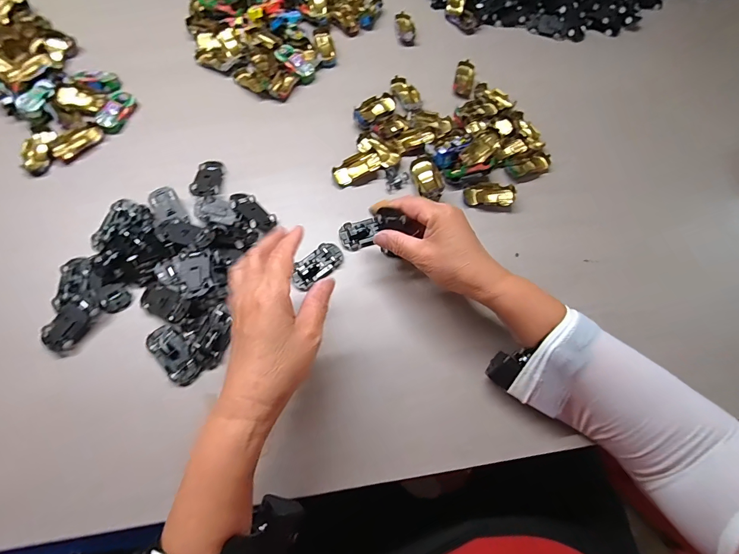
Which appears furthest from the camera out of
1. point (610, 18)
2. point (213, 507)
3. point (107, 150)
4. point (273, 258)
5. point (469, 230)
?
point (610, 18)

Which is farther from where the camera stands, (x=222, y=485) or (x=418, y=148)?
(x=418, y=148)

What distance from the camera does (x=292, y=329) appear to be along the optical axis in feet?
0.888

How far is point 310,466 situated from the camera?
342mm

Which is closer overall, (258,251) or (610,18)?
(258,251)

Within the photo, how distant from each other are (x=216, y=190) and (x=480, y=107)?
1.241 ft

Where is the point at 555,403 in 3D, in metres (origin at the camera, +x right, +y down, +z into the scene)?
(0.171, 0.116, 0.333)

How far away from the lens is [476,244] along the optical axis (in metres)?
0.350

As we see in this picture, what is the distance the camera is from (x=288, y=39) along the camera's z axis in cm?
54.7

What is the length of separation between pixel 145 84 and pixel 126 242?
0.276 m

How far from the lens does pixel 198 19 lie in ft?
1.826

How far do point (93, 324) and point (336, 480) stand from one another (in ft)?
0.980

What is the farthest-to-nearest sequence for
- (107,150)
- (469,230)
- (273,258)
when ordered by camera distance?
(107,150) > (469,230) > (273,258)

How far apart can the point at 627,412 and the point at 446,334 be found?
6.64 inches

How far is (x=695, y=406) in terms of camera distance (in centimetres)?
29.9

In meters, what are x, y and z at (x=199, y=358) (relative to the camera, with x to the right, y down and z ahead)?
(-0.169, 0.082, 0.363)

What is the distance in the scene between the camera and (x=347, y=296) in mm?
411

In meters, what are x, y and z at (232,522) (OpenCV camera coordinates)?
(-0.088, 0.158, 0.234)

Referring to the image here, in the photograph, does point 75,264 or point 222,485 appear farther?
point 75,264

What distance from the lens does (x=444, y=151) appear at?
0.458 metres

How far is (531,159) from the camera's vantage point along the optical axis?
0.495 meters

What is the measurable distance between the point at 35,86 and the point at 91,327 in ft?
1.174

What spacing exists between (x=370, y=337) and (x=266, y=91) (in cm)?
37.8
